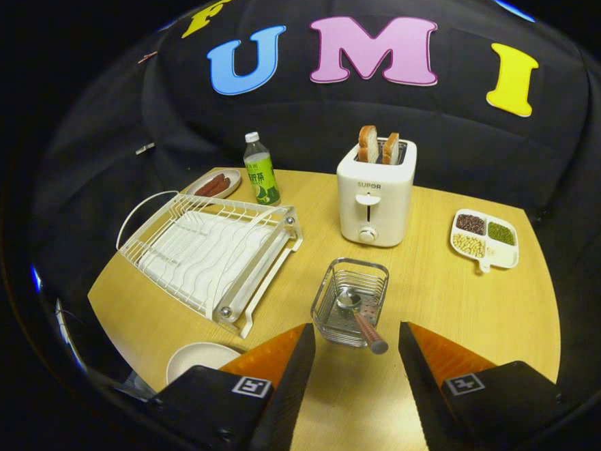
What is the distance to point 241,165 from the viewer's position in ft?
2.74

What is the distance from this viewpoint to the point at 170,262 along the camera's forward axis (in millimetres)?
457

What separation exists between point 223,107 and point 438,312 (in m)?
0.89

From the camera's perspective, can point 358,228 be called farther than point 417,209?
No

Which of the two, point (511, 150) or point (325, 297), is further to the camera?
point (511, 150)

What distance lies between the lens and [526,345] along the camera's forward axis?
13.9cm

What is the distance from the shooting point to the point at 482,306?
0.22 meters

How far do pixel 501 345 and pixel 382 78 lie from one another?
697mm

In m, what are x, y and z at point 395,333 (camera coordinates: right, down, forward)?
(0.116, 0.164, 0.241)

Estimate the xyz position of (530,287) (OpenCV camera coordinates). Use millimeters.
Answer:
(371, 117, 207)

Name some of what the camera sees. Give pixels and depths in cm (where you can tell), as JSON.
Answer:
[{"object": "wooden table", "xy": [463, 312], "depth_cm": 23.0}, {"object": "white wire dish rack", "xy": [211, 254]}, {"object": "green label", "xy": [260, 170], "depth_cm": 48.0}, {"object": "small square metal wire basket", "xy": [370, 306]}, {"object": "white divided dish", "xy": [486, 239], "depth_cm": 29.7}, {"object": "white toaster", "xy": [374, 196], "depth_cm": 30.7}]

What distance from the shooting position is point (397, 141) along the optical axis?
0.37m

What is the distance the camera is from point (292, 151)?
27.99 inches

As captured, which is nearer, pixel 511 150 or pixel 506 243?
pixel 506 243

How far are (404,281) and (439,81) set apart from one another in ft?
1.86

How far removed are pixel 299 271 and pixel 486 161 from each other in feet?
2.05

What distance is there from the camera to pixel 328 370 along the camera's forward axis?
0.22 m

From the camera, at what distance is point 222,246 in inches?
18.01
